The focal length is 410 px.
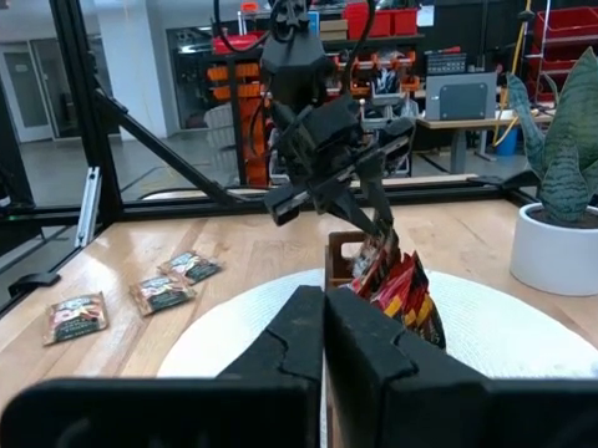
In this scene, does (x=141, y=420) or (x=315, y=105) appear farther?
(x=315, y=105)

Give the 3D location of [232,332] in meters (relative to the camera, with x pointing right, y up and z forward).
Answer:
(-0.067, -0.108, 0.400)

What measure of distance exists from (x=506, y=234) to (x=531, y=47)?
11.785ft

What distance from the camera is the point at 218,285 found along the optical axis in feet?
1.642

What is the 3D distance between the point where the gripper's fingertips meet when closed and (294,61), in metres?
0.339

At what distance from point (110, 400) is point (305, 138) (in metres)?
0.393

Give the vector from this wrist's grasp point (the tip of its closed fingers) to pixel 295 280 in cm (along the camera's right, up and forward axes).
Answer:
(-1.0, -5.0, 38.3)

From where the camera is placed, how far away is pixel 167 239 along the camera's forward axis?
2.133ft

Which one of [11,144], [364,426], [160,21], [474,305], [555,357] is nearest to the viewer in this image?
[364,426]

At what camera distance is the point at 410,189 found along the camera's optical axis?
771 millimetres

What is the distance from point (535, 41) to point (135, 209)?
12.326 ft

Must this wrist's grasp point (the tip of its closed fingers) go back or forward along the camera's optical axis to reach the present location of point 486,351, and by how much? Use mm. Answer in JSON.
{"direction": "forward", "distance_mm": 249}

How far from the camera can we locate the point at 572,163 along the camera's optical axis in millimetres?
402

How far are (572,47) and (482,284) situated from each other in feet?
12.363

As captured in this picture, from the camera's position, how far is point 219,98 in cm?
266.2

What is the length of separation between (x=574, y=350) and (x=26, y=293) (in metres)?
0.614

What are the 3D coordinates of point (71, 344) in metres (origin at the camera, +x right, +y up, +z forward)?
(-0.234, -0.124, 0.403)

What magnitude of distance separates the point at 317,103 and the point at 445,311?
257mm

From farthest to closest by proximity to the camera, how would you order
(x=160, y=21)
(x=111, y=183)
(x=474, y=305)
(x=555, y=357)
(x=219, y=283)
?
1. (x=160, y=21)
2. (x=111, y=183)
3. (x=219, y=283)
4. (x=474, y=305)
5. (x=555, y=357)

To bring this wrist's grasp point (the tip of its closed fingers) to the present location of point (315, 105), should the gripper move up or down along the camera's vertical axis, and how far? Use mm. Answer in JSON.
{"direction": "up", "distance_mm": 150}

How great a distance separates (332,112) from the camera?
1.295ft

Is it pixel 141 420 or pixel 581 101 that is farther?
pixel 581 101

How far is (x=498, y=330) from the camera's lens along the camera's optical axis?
0.383m

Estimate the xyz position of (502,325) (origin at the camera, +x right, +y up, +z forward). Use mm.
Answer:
(192, -96, 391)

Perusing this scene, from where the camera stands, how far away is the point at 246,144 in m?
2.741

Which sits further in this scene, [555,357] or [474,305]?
[474,305]

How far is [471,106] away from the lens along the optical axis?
88.77 inches
